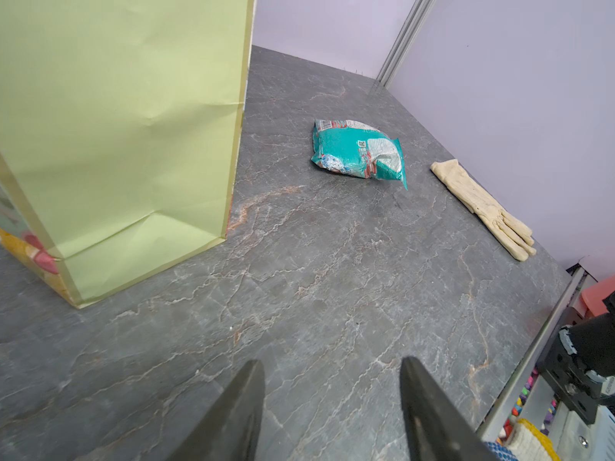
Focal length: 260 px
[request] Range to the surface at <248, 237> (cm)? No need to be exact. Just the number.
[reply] 26
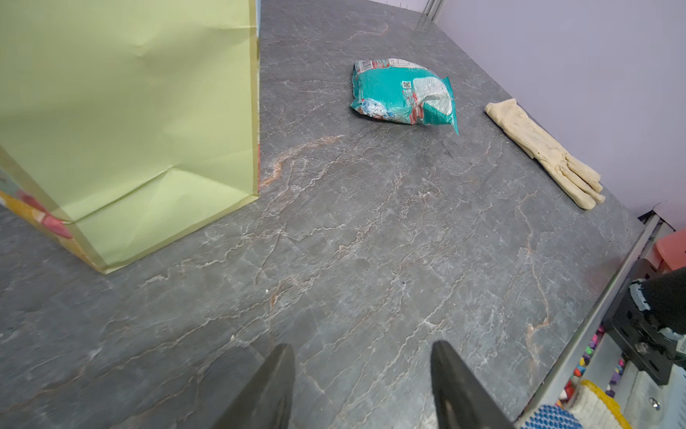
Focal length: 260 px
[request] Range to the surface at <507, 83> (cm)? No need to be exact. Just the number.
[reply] 66
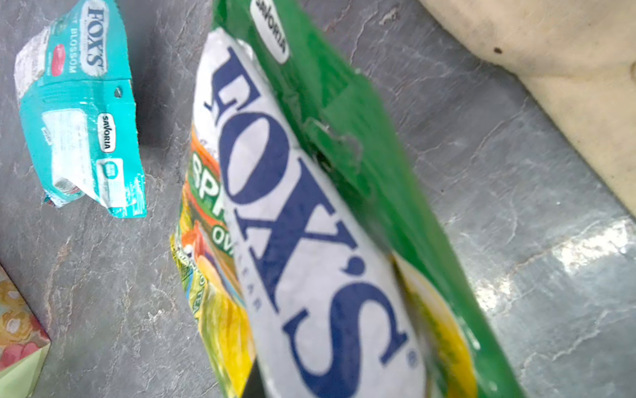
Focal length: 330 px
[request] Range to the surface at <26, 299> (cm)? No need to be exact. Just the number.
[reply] 35
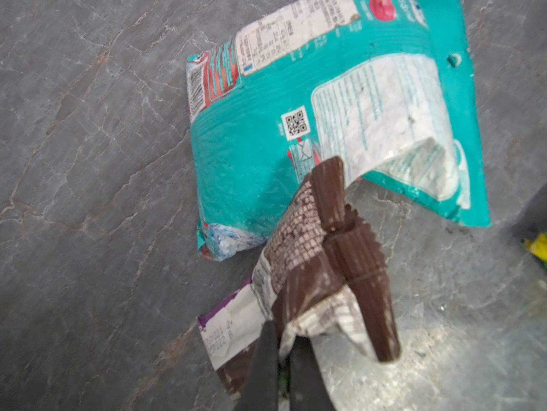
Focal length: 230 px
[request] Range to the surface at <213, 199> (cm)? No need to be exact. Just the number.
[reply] 12
